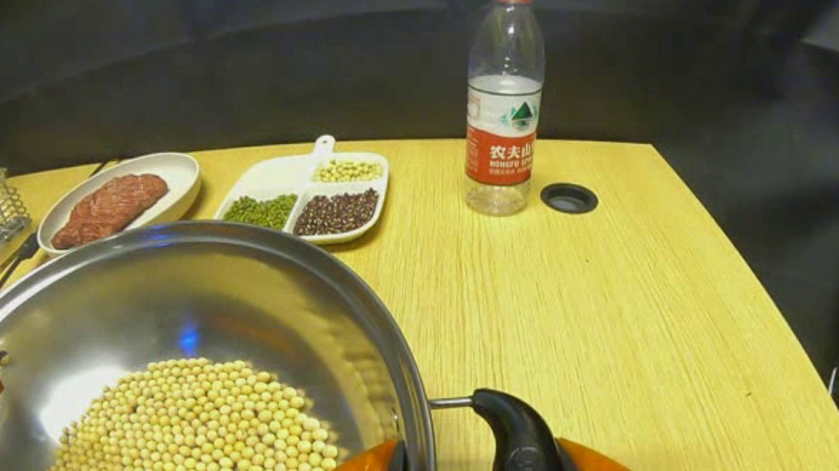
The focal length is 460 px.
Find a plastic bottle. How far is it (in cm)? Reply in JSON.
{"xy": [506, 46], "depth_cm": 31.7}
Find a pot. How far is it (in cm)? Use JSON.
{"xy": [220, 293], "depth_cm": 22.1}
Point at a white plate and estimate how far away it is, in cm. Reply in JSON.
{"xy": [170, 164], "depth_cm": 48.6}
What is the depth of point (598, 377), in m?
0.265
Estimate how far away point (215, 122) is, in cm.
53.0
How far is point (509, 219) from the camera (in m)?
0.409
